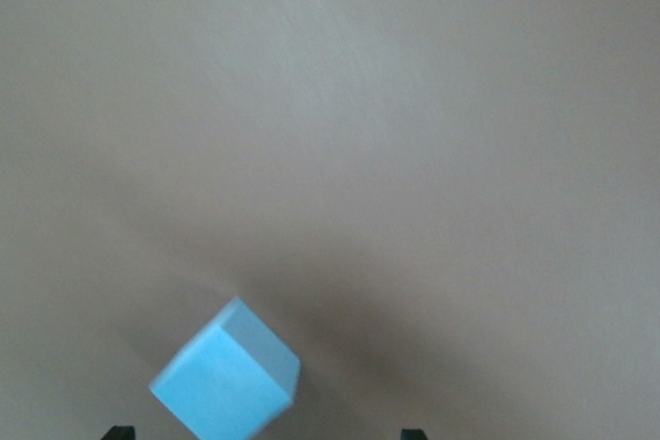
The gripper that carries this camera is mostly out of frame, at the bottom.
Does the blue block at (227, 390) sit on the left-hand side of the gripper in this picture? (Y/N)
Y.
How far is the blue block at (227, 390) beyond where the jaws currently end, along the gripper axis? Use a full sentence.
Measured along the approach axis, the fingertips are short of the blue block at (227, 390) by 59 millimeters.
